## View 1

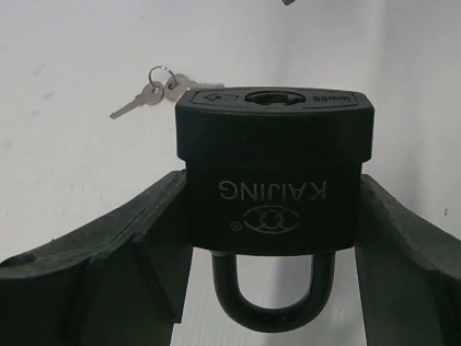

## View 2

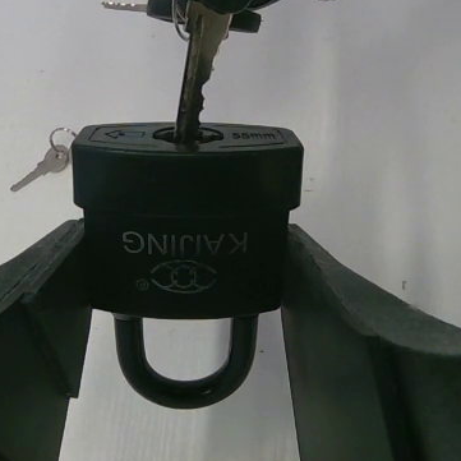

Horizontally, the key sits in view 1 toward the left.
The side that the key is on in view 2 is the left.
